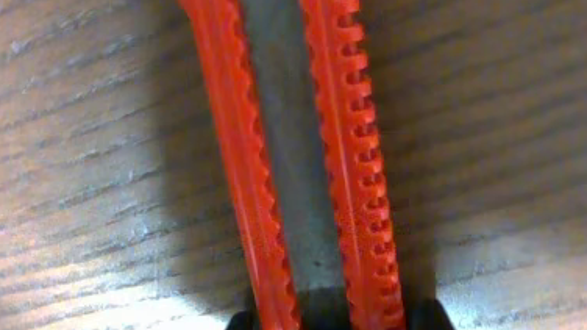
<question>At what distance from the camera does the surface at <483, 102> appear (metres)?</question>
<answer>0.082 metres</answer>
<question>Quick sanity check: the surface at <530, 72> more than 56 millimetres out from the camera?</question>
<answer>Yes</answer>
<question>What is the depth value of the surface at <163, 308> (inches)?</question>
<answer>4.0 inches</answer>
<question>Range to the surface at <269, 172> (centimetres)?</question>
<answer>8.7 centimetres</answer>
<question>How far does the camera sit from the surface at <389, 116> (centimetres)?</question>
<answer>8.5 centimetres</answer>
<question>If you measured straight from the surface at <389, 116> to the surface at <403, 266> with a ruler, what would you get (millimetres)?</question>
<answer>29 millimetres</answer>
